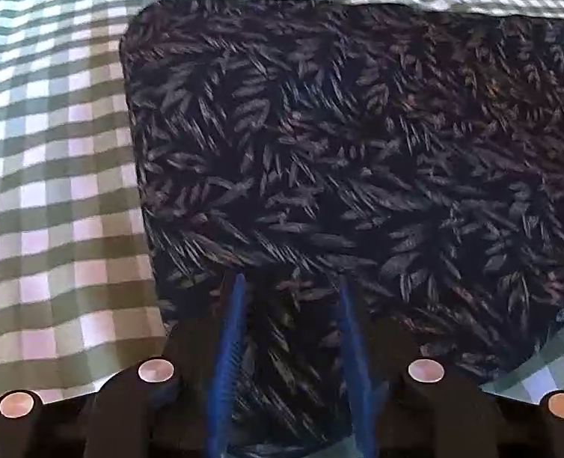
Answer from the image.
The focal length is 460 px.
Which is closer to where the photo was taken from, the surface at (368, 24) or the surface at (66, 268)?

The surface at (66, 268), it seems.

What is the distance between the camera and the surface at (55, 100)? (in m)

Looks like 0.255 m.

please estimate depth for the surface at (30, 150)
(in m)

0.233 m.

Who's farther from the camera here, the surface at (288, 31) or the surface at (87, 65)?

The surface at (87, 65), it's more distant.

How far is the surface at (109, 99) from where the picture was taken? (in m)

It's 0.260 m away.

